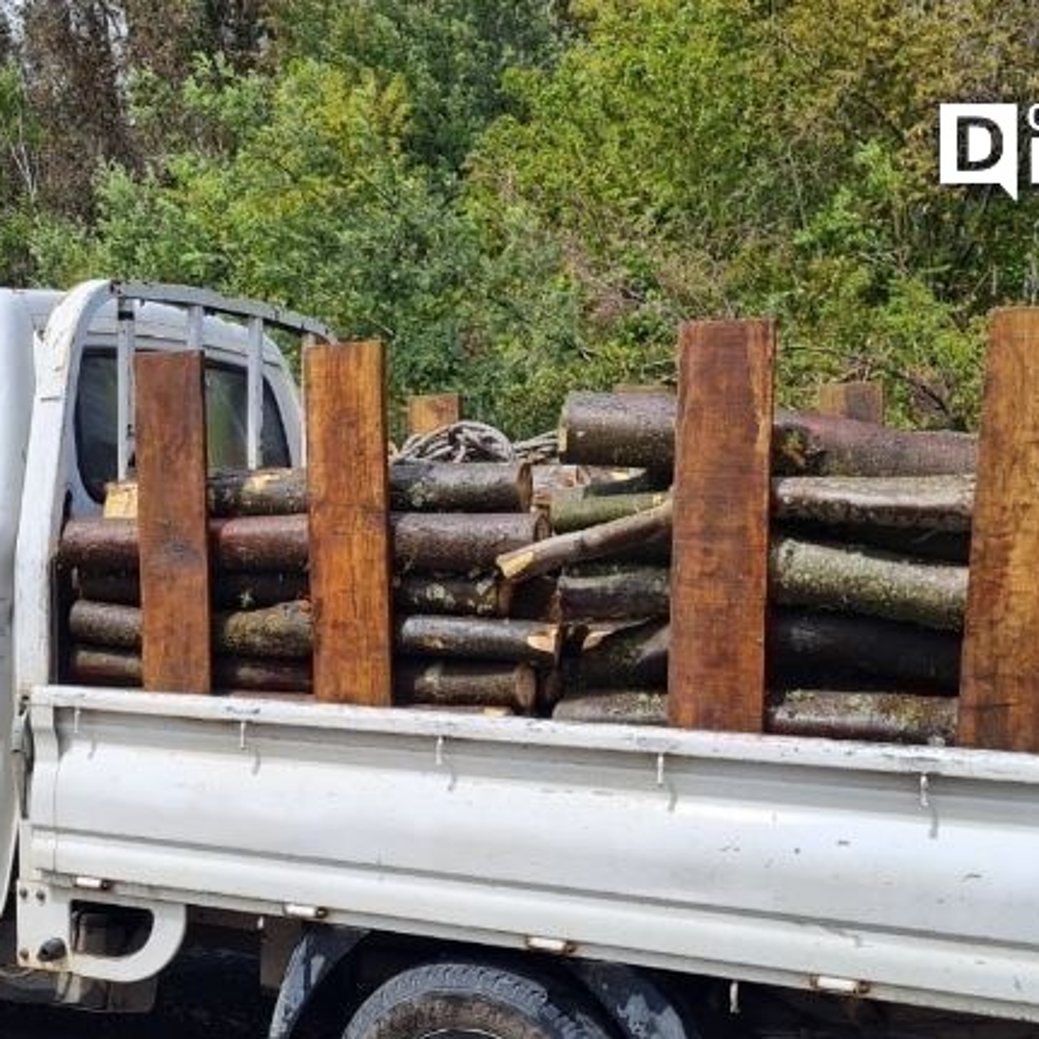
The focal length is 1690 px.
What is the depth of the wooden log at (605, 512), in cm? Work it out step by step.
Opposite edges: (547, 511), (664, 506)
True span ≈ 27.1 cm
Span in pixels = √((664 − 547)² + (511 − 506)²) = 117 px
Depth = focal length × true span ÷ span in pixels = 1690 × 27.1 ÷ 117 = 391.4 cm
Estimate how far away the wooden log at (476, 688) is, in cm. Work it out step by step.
Opposite edges: (395, 684), (538, 689)
True span ≈ 34.3 cm
Span in pixels = √((538 − 395)² + (689 − 684)²) = 143 px
Depth = focal length × true span ÷ span in pixels = 1690 × 34.3 ÷ 143 = 405.4 cm
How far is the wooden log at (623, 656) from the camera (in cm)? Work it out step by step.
Opposite edges: (567, 660), (668, 654)
True span ≈ 23.2 cm
Span in pixels = √((668 − 567)² + (660 − 654)²) = 101 px
Depth = focal length × true span ÷ span in pixels = 1690 × 23.2 ÷ 101 = 388.2 cm
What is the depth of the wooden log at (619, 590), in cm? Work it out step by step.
Opposite edges: (557, 594), (668, 593)
True span ≈ 25.1 cm
Span in pixels = √((668 − 557)² + (594 − 593)²) = 111 px
Depth = focal length × true span ÷ span in pixels = 1690 × 25.1 ÷ 111 = 382.2 cm
